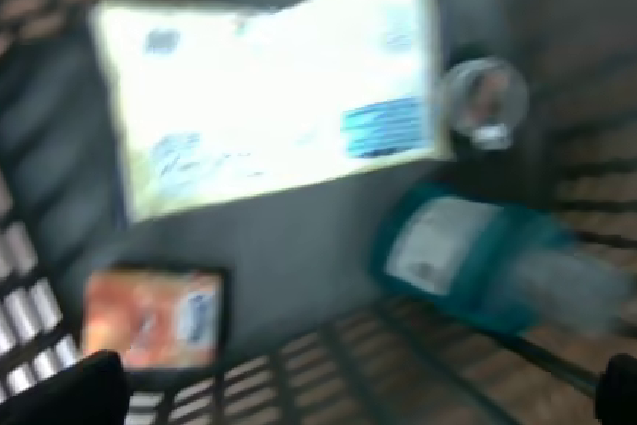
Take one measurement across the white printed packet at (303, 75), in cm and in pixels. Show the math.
True size ≈ 21.8 cm
Edges: (113, 112), (435, 51)
Size in pixels = √((435 − 113)² + (112 − 51)²) = 328 px
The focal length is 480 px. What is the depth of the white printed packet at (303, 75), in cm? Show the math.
Depth = focal length × true size / size in pixels = 480 × 21.8 / 328 = 31.9 cm
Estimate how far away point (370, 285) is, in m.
0.333
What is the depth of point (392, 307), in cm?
30.7
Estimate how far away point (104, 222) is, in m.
0.293
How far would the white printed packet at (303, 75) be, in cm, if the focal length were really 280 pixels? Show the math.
Depth = focal length × true size / size in pixels = 280 × 21.8 / 328 = 18.6 cm
